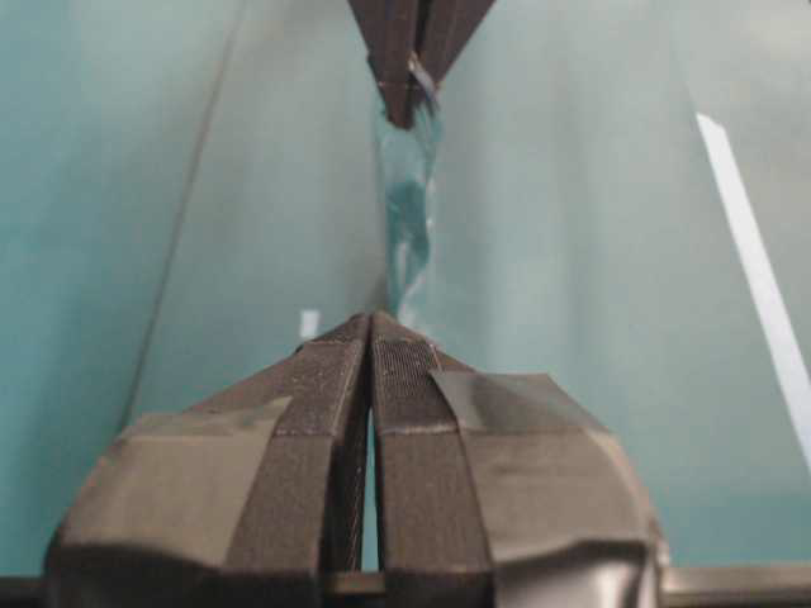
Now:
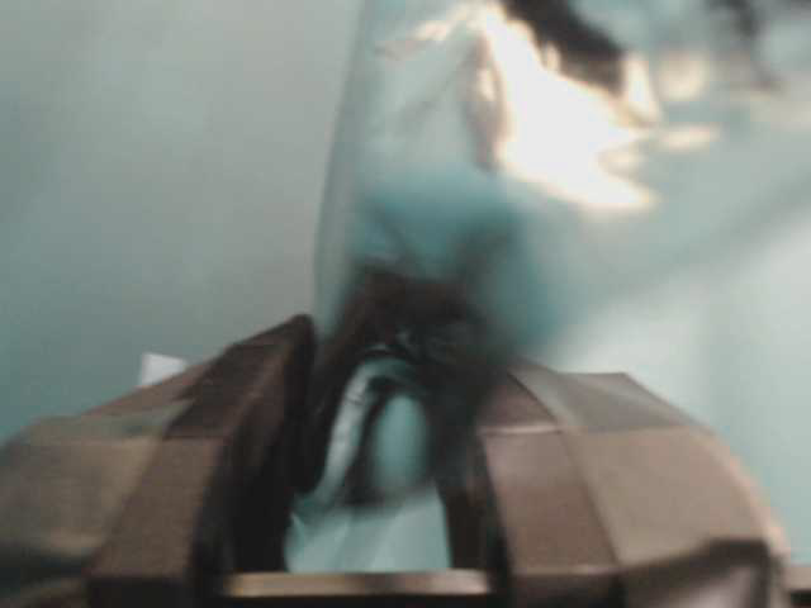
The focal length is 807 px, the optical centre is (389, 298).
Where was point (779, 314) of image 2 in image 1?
[604, 279]
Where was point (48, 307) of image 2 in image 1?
[246, 325]
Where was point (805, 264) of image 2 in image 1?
[620, 252]
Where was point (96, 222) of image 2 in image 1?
[260, 286]
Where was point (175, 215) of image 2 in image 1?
[295, 278]
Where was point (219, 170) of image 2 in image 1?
[312, 254]
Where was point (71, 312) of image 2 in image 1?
[256, 326]
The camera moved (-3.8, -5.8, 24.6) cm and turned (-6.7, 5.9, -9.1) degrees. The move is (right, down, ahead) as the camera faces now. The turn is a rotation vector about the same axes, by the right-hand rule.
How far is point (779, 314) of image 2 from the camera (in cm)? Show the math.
In image 1: (604, 279)
Lens distortion: small
Corrected for the turn = (604, 279) rotated by (6.7, -5.9, 9.1) degrees = (526, 213)
Parallax in x = 526 − 779 = -253 px
Pixels from centre = 526 − 389 = 137 px
Depth = (focal length × move right − pixels from centre × move ahead) / parallax = (807 × (-3.8) − 137 × 24.6) / (-253) = (-3066.6 − 3370.2) / (-253) = -6436.8 / (-253) = 25.4 cm
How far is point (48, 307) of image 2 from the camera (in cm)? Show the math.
In image 1: (246, 325)
Lens distortion: small
Corrected for the turn = (246, 325) rotated by (6.7, -5.9, 9.1) degrees = (163, 200)
Parallax in x = 163 − 48 = 115 px
Pixels from centre = 163 − 389 = -226 px
Depth = (focal length × move right − pixels from centre × move ahead) / parallax = (807 × (-3.8) − (-226) × 24.6) / 115 = (-3066.6 − (-5559.6)) / 115 = 2493 / 115 = 21.7 cm
